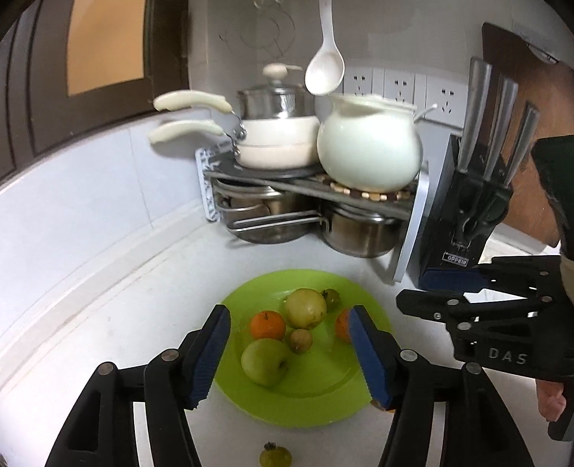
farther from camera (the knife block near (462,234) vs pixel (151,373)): the knife block near (462,234)
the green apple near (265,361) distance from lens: 19.6 centimeters
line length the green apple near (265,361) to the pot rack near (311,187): 23.9 centimeters
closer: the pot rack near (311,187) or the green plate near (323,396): the green plate
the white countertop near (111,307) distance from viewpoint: 29.7 centimeters
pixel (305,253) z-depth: 41.8 centimeters
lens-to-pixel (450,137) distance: 26.9 centimeters
